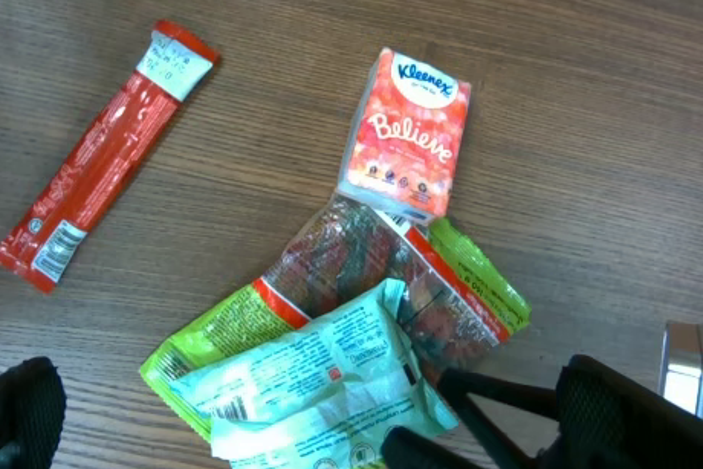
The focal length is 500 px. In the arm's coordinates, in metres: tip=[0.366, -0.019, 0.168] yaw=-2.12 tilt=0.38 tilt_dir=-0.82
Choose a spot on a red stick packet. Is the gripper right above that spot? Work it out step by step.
Red stick packet: at (34, 252)
Spot straight below the gripper: (277, 241)
Gap right in the image ≈ -0.124 m
Gap up in the image ≈ -0.004 m
Image right, in the arm's axes = (cos(yaw), sin(yaw)) = (cos(-2.12), sin(-2.12)) = (-0.522, -0.853)
Image up, in the arm's axes = (-sin(yaw), cos(yaw)) = (0.853, -0.522)
Move = gap right · image right + gap up · image up = -0.124 · (-0.522, -0.853) + (-0.004) · (0.853, -0.522) = (0.061, 0.108) m
Goal = tip + move = (0.366, -0.019) + (0.061, 0.108) = (0.427, 0.089) m
Distance to move = √(0.061² + 0.108²) = 0.124 m
Lined up (within 0.02 m)? 0.124 ≥ 0.02, so no
